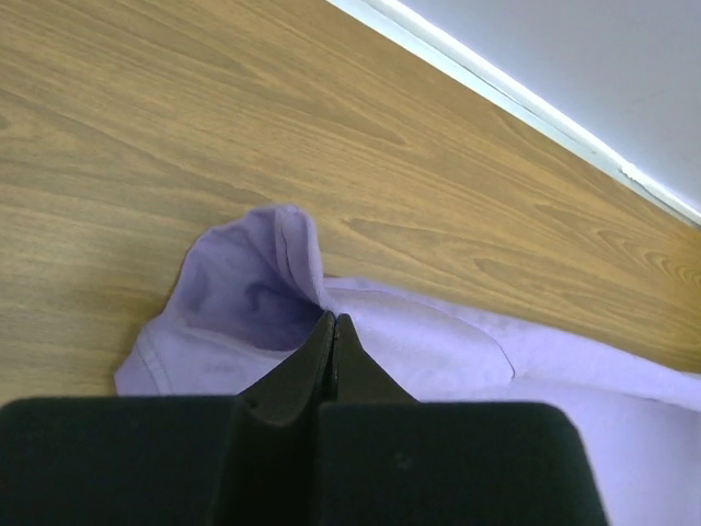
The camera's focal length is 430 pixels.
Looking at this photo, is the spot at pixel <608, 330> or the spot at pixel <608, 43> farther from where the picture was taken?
The spot at pixel <608, 330>.
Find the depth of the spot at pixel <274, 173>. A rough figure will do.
27 centimeters.
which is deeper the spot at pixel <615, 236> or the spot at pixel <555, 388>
The spot at pixel <615, 236>.
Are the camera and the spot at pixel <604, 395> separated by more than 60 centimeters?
No.
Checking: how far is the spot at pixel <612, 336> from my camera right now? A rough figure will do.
44 centimeters.
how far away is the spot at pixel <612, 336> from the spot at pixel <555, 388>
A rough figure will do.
10 centimeters.
